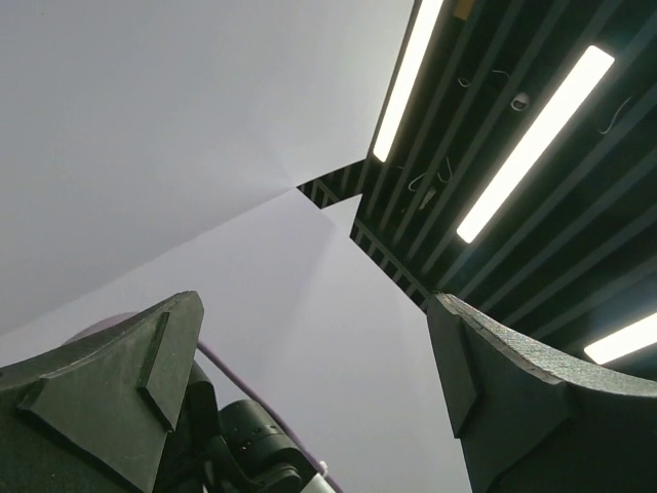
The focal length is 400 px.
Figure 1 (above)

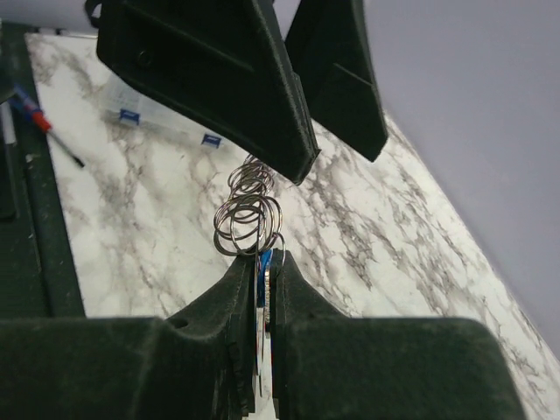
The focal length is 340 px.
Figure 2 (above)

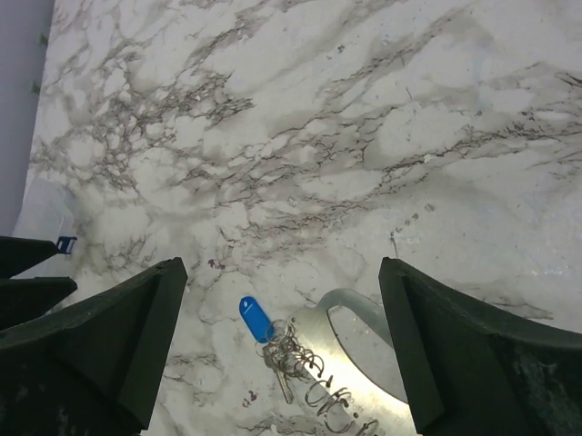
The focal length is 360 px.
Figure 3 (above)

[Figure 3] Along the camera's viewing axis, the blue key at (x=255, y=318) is 33 centimeters out.
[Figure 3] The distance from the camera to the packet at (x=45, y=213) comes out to 53 centimeters.
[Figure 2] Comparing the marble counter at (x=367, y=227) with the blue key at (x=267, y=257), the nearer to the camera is the blue key.
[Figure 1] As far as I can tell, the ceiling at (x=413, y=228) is 323 centimeters from the camera.
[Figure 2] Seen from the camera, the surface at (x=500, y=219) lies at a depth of 68 centimeters.
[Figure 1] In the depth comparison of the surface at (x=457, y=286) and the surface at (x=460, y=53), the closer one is the surface at (x=460, y=53).
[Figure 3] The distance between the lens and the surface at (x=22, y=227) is 58 centimeters.
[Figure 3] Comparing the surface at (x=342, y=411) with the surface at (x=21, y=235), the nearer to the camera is the surface at (x=342, y=411).
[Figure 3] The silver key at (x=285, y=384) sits 31 centimeters from the camera.
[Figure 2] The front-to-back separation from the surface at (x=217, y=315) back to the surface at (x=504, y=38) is 54 centimeters.
